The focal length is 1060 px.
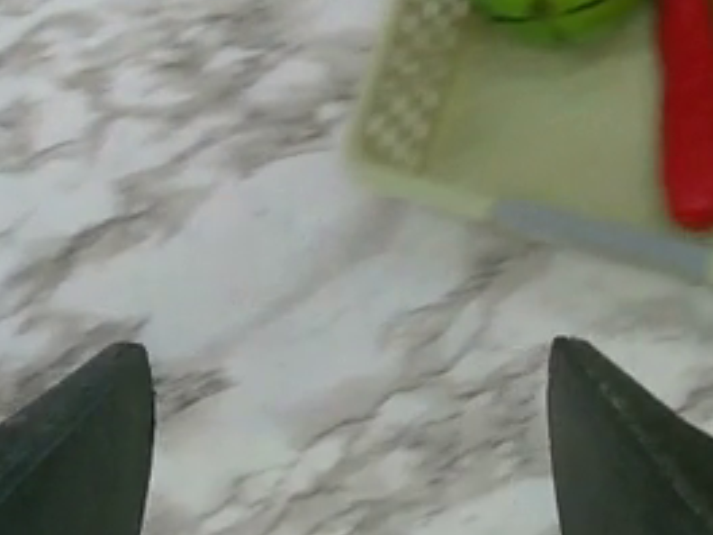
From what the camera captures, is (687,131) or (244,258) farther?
(244,258)

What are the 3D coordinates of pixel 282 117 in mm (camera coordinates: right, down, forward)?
(-36, -73, 518)

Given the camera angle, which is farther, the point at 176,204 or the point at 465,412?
the point at 176,204

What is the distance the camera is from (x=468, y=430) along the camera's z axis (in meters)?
0.461

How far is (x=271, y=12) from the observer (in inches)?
20.95

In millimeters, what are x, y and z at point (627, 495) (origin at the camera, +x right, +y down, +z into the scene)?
(25, 21, 97)

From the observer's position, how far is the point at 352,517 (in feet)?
1.540

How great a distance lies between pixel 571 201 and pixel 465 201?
8.7cm

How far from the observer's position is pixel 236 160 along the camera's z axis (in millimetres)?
521

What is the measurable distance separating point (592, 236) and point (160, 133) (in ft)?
0.818

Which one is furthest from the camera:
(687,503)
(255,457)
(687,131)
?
(255,457)

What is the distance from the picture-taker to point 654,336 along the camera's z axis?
445 mm

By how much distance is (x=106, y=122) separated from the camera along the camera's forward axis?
54.8cm

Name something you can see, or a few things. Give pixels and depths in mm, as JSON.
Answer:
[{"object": "long red pepper", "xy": [690, 71], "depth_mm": 429}]

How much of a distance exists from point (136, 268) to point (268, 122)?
0.097 m

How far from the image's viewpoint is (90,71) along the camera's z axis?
0.558 metres

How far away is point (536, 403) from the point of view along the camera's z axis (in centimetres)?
45.5

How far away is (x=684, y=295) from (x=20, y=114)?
0.351 meters
